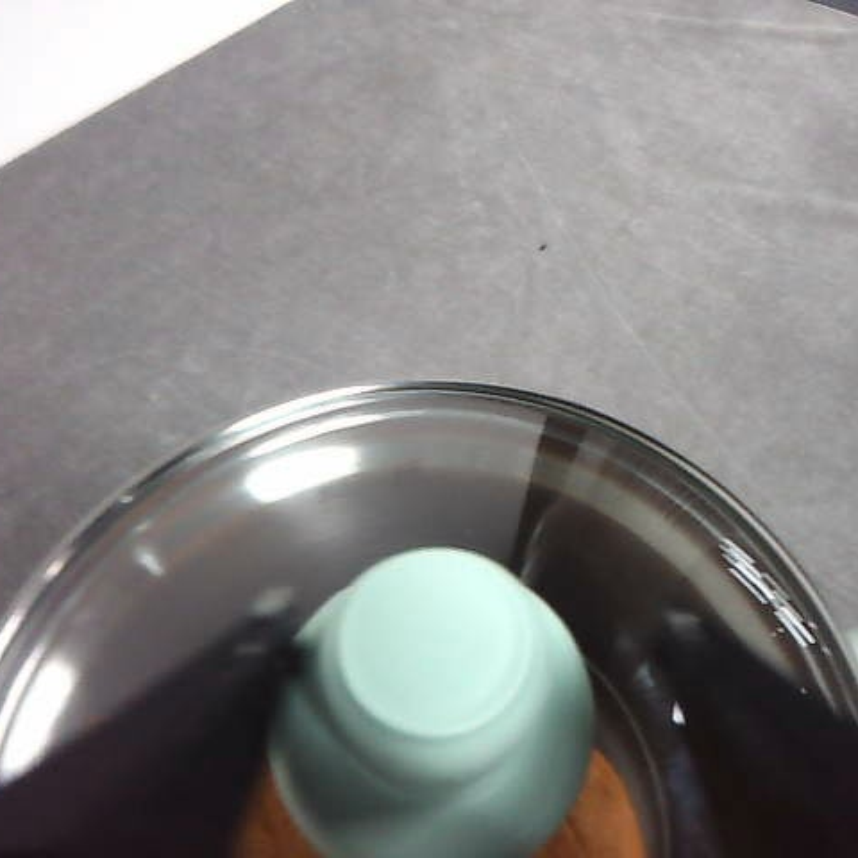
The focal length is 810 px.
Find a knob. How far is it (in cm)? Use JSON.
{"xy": [435, 689], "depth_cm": 10.1}
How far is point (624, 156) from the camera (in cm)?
49.1
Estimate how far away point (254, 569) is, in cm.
16.2
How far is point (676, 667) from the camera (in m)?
0.107
